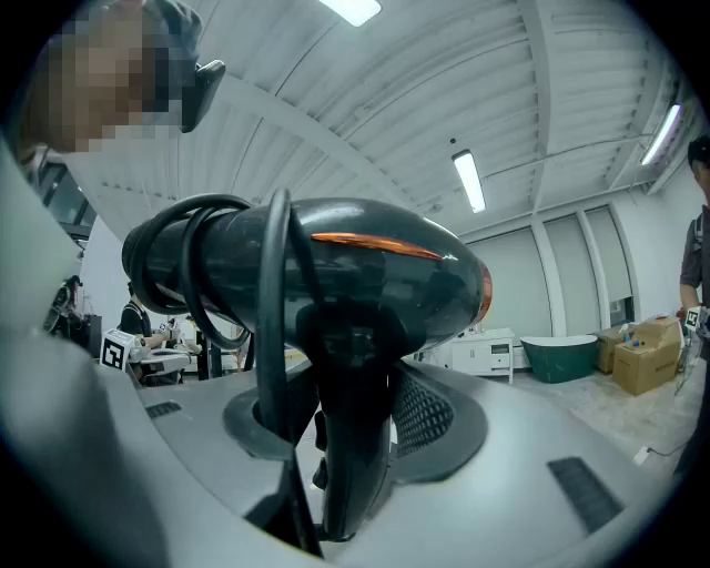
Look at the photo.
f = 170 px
> From where this photo was taken, how far away is the point at 473,362?
(A) 4.59 meters
(B) 2.24 meters
(C) 1.09 meters
B
> Looking at this photo, what's the depth of the point at 485,146?
(A) 1.25 meters
(B) 2.59 meters
A
> In the actual world, the point at 485,146 is how far from the point at 240,317?
(A) 1.33 meters
(B) 2.35 meters
B
> Out of the point at 240,317 and the point at 506,230, which is closer in?
(A) the point at 506,230
(B) the point at 240,317
B
> Which is the closer of the two, the point at 427,194 or the point at 296,326?
(A) the point at 427,194
(B) the point at 296,326
B
> Camera distance of the point at 444,182?
(A) 1.87 meters
(B) 1.13 meters
A
> Distance of the point at 296,326 relative to the point at 427,194?
(A) 4.09 meters
(B) 6.42 meters
(C) 2.60 meters
(D) 10.09 meters
C
